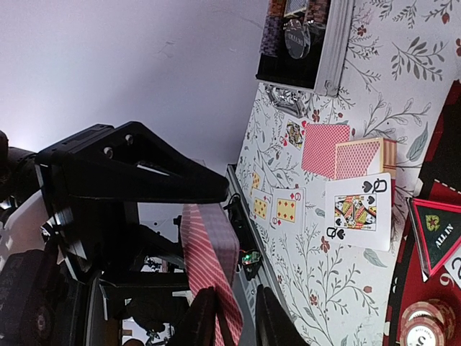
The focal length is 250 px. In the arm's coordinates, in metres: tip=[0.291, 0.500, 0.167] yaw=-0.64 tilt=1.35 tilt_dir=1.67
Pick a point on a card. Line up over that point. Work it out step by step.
Card: at (212, 277)
Spot straight below the gripper: (235, 297)
Offset right in the image ≈ -0.001 m
Offset up in the image ≈ 0.009 m
Image right, in the arm's axes = (cos(yaw), sin(yaw)) = (cos(-0.64), sin(-0.64)) = (0.802, -0.597)
Image up, in the arm's axes = (-sin(yaw), cos(yaw)) = (0.597, 0.802)
Move = offset right × image right + offset up × image up = -0.001 × (0.802, -0.597) + 0.009 × (0.597, 0.802) = (0.005, 0.008) m
Target = tip + move = (0.291, 0.500) + (0.005, 0.008) = (0.296, 0.508) m
Distance to move = √(0.005² + 0.008²) = 0.009 m
Lined up before the move (within 0.02 m)? 0.009 < 0.02, so yes
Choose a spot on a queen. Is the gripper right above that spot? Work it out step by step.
Queen: at (358, 212)
Spot straight below the gripper: (235, 297)
Offset right in the image ≈ -0.054 m (as if seen from straight overhead; perspective puts the point's pixel right of the landing spot)
Offset up in the image ≈ 0.051 m
Image right, in the arm's axes = (cos(yaw), sin(yaw)) = (cos(-0.64), sin(-0.64)) = (0.802, -0.597)
Image up, in the arm's axes = (-sin(yaw), cos(yaw)) = (0.597, 0.802)
Move = offset right × image right + offset up × image up = -0.054 × (0.802, -0.597) + 0.051 × (0.597, 0.802) = (-0.013, 0.073) m
Target = tip + move = (0.291, 0.500) + (-0.013, 0.073) = (0.278, 0.573) m
Distance to move = √((-0.013)² + 0.073²) = 0.074 m
Lined up (within 0.02 m)? 0.074 ≥ 0.02, so no
